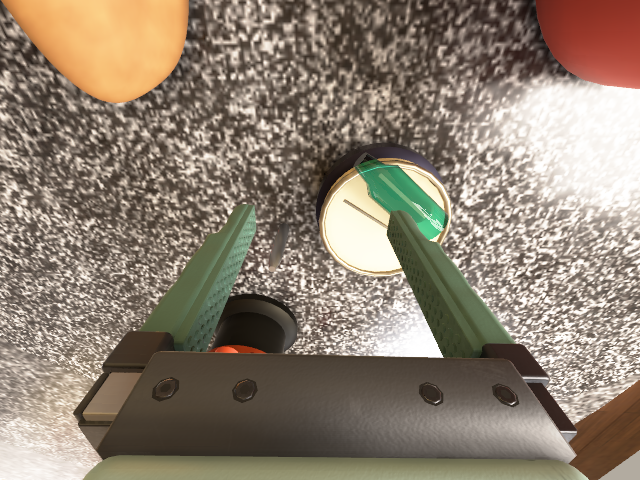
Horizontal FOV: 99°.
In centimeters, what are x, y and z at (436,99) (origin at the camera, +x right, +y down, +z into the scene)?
(10.0, -12.1, 23.6)

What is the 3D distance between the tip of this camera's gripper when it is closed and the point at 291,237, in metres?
0.151

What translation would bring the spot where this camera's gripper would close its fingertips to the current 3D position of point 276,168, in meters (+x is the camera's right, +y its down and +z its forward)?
(-0.045, -0.059, 0.105)

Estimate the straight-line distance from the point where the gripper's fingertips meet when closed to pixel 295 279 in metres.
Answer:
0.193

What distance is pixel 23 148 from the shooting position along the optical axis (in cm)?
27.1

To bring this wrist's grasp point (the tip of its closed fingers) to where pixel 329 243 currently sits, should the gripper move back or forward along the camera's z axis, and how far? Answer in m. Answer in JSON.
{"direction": "forward", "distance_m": 0.097}

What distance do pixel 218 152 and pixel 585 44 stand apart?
286 millimetres

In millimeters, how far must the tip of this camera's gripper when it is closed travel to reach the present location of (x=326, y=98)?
131

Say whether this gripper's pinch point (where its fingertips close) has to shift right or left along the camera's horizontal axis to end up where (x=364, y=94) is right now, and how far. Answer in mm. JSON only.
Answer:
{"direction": "right", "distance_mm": 37}

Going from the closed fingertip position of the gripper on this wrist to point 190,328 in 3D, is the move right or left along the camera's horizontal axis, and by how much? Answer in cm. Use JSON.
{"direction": "left", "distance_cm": 3.9}

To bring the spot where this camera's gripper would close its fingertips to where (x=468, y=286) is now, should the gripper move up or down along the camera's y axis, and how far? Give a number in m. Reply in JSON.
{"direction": "down", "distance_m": 0.030}

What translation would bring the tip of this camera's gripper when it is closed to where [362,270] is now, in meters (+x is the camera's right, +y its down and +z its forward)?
(0.042, 0.043, 0.112)

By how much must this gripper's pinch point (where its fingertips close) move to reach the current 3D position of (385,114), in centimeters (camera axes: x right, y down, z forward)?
(5.6, -9.9, 7.6)

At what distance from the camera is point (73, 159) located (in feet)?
0.903

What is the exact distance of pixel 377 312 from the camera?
0.373 meters

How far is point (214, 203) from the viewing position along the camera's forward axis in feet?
0.969

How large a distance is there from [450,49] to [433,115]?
1.89 inches

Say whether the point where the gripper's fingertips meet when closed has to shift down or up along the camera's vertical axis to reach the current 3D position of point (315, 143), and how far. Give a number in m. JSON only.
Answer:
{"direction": "up", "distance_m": 0.079}

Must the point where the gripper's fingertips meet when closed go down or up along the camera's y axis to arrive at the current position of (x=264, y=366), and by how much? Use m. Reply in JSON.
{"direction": "down", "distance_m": 0.039}

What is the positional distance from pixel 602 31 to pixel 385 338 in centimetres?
36.4
